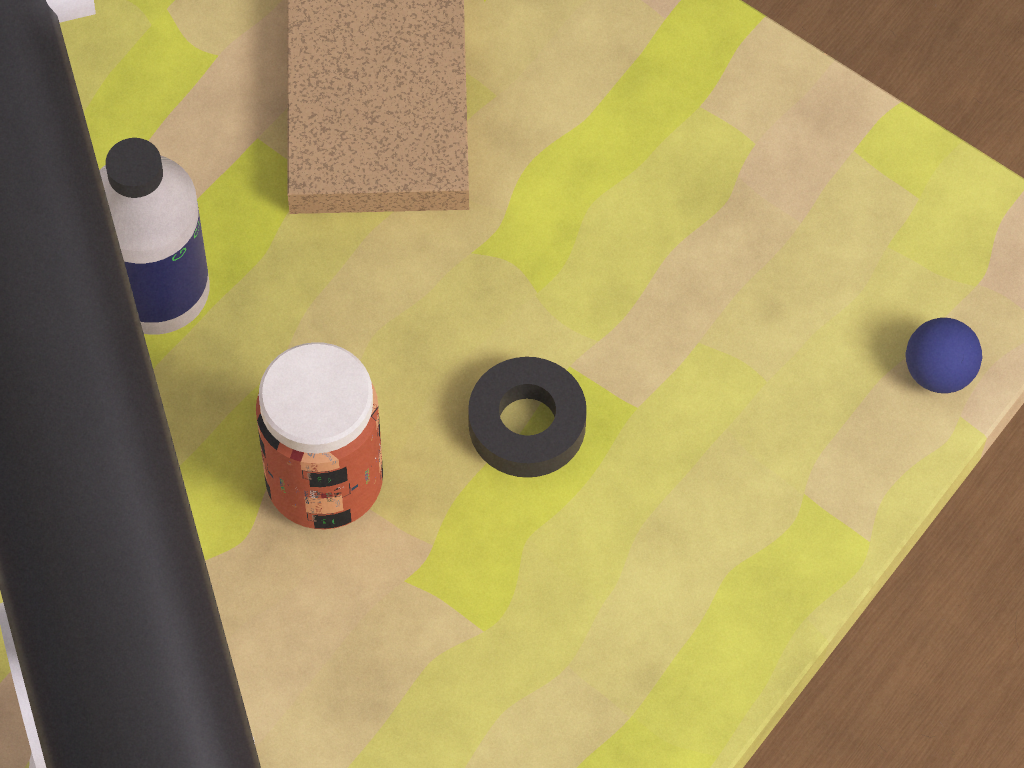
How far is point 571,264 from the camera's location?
83.44 inches

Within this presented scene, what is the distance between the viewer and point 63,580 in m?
1.251

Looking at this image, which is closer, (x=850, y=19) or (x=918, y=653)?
(x=918, y=653)

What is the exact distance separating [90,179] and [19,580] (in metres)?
0.145

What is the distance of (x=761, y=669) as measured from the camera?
2010 mm

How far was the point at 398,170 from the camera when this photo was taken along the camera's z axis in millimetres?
2118

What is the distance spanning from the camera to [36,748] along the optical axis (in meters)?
1.779

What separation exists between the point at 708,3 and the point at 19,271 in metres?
0.989

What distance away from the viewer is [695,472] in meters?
2.062

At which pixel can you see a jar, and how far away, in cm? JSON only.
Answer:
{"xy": [319, 436], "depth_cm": 194.6}

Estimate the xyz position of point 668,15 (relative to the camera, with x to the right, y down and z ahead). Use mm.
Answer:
(93, -220, 2193)

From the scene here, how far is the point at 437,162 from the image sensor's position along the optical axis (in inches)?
83.49

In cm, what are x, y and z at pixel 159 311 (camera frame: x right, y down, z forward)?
(-19.9, -4.1, 207.4)

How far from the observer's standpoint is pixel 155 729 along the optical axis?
4.069 feet

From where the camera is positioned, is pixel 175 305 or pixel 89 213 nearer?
pixel 89 213

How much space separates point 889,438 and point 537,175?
0.260m

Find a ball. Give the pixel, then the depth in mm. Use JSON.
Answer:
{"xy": [943, 355], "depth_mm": 2049}

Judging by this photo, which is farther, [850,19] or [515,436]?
[850,19]

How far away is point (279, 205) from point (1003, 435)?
3.409ft
